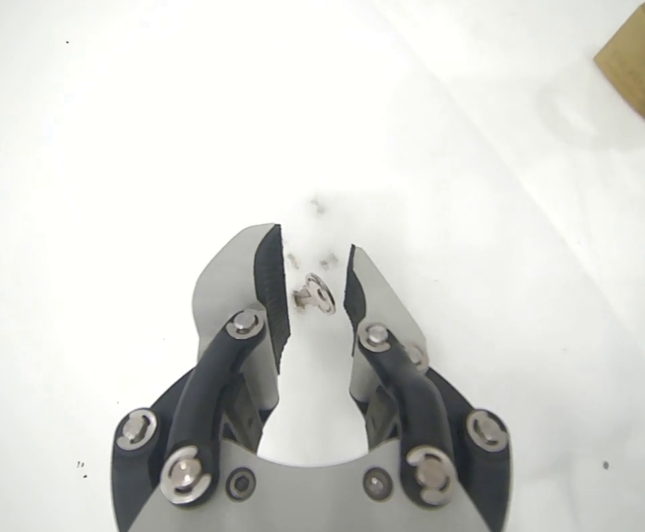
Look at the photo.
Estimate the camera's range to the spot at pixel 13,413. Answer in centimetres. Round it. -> About 20cm.
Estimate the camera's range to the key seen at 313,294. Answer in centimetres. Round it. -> About 15cm.
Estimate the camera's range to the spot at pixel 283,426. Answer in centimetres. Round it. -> About 16cm.
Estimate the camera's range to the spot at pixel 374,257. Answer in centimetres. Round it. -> About 15cm.
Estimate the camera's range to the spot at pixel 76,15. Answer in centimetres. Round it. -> About 20cm.
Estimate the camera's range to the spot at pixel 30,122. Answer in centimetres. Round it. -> About 21cm.
